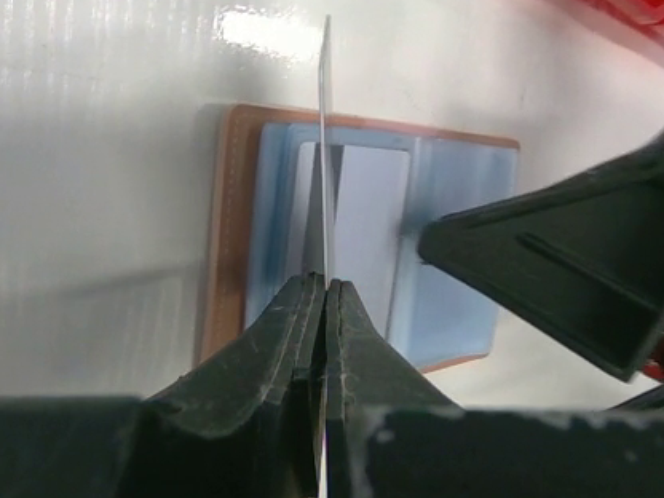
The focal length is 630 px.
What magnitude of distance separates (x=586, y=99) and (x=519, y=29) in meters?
0.074

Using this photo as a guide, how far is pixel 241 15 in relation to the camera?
182 millimetres

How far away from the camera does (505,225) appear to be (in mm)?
210

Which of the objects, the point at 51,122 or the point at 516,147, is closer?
the point at 51,122

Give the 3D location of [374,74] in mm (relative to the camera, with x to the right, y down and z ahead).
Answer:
(15, -63, 221)

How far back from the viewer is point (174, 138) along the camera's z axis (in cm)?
17.6

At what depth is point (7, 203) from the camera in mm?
152

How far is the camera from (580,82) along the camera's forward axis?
0.314m

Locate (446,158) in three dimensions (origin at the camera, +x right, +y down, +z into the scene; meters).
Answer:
(0.045, -0.036, 0.246)

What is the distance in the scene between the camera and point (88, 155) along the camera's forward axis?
0.532 ft

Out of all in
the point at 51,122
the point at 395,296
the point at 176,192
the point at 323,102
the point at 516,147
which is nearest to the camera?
the point at 51,122

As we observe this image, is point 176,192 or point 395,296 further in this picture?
point 395,296

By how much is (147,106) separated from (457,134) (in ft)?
0.446

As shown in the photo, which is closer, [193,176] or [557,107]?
[193,176]

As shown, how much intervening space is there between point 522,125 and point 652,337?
0.132 metres

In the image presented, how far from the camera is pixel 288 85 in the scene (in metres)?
0.198

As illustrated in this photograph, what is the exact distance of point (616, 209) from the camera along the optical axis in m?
0.195

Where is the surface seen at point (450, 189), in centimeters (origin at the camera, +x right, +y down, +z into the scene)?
(4.8, -2.5, 25.2)

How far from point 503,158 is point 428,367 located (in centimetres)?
9.8

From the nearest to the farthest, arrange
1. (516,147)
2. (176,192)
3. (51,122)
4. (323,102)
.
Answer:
1. (51,122)
2. (176,192)
3. (323,102)
4. (516,147)

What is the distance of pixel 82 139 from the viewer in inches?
6.30

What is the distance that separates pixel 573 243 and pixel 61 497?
0.636 ft

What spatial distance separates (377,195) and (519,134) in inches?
3.95
